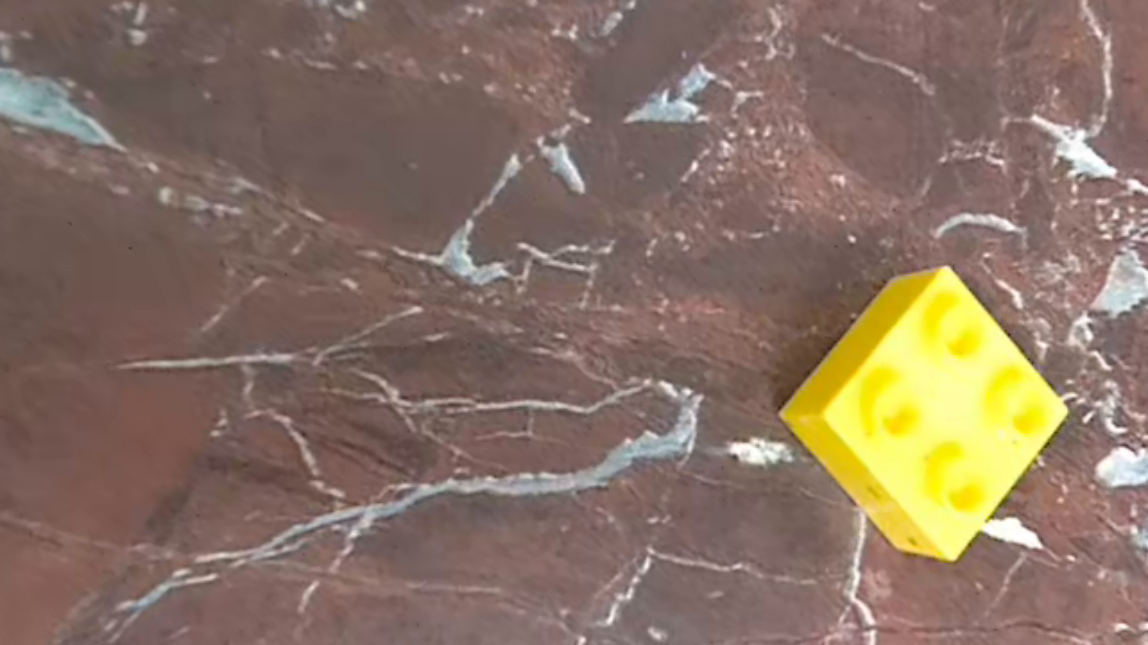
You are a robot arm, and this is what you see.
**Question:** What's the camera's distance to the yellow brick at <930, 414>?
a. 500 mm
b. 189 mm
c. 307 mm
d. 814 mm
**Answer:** b

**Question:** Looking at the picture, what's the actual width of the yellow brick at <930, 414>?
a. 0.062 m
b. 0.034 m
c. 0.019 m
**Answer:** b

